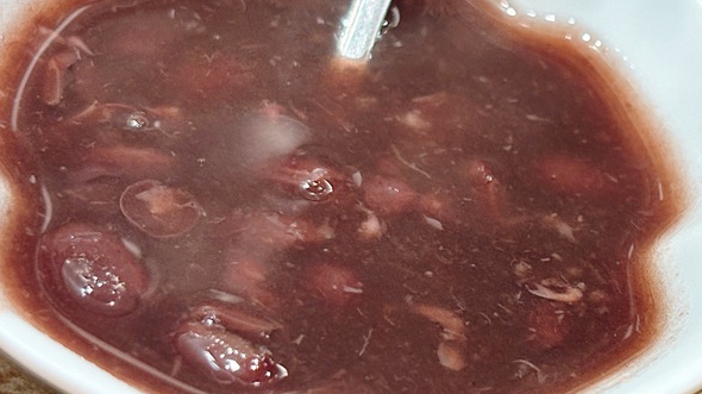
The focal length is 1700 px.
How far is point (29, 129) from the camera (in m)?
0.22
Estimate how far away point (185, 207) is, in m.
0.21
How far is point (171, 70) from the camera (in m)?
0.23
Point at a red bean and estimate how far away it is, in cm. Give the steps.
Position in the image: (91, 270)
Edge pixels: (38, 246), (144, 294)
Size in the image = √((144 − 38)² + (294 − 246)²) = 116 px
Actual size ≈ 1.4 cm
Depth = focal length × actual size / size in the image = 1700 × 1.4 / 116 = 20.5 cm
